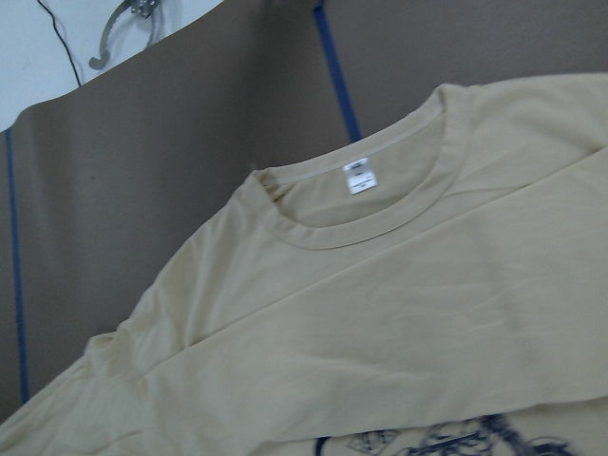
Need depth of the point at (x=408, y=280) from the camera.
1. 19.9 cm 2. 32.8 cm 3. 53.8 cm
2. 32.8 cm

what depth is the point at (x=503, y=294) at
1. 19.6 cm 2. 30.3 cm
2. 30.3 cm

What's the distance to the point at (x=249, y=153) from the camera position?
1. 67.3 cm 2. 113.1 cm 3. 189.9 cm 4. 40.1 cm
4. 40.1 cm

